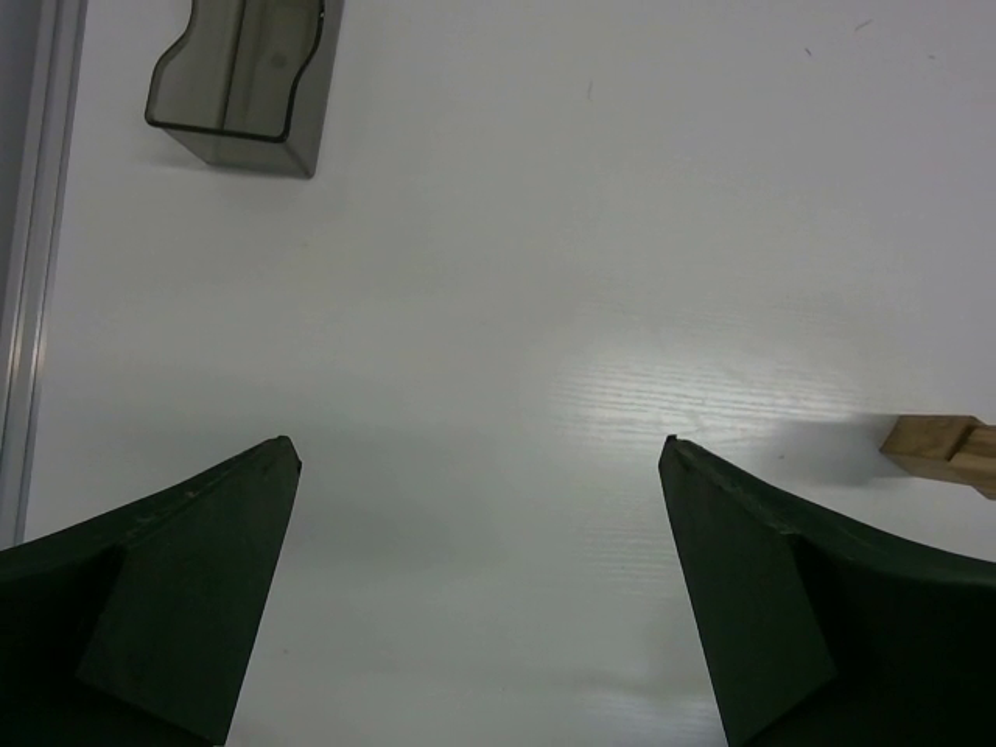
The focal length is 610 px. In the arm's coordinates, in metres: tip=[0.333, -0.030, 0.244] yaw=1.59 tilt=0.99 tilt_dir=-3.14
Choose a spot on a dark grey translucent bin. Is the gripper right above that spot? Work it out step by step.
Dark grey translucent bin: pixel (240, 86)
Going straight down, the gripper lands at: (482, 449)
Offset right in the image: about -0.158 m
Offset up in the image: about 0.235 m
Image right, in the arm's axes = (cos(yaw), sin(yaw)) = (cos(1.59), sin(1.59)) = (-0.019, 1.000)
Image up, in the arm's axes = (-sin(yaw), cos(yaw)) = (-1.000, -0.019)
Move = offset right * image right + offset up * image up = -0.158 * (-0.019, 1.000) + 0.235 * (-1.000, -0.019) = (-0.232, -0.162) m
New position = tip + move = (0.333, -0.030) + (-0.232, -0.162) = (0.101, -0.192) m
Distance to move = sqrt((-0.232)^2 + (-0.162)^2) = 0.283 m
Lined up (within 0.02 m)? 0.283 >= 0.02, so no
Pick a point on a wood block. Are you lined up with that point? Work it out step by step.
Wood block: pixel (922, 444)
Going straight down, the gripper lands at: (482, 449)
Offset right in the image: about 0.259 m
Offset up in the image: about 0.001 m
Image right, in the arm's axes = (cos(yaw), sin(yaw)) = (cos(1.59), sin(1.59)) = (-0.019, 1.000)
Image up, in the arm's axes = (-sin(yaw), cos(yaw)) = (-1.000, -0.019)
Move = offset right * image right + offset up * image up = 0.259 * (-0.019, 1.000) + 0.001 * (-1.000, -0.019) = (-0.006, 0.259) m
New position = tip + move = (0.333, -0.030) + (-0.006, 0.259) = (0.327, 0.229) m
Distance to move = sqrt((-0.006)^2 + 0.259^2) = 0.259 m
Lined up (within 0.02 m)? 0.259 >= 0.02, so no
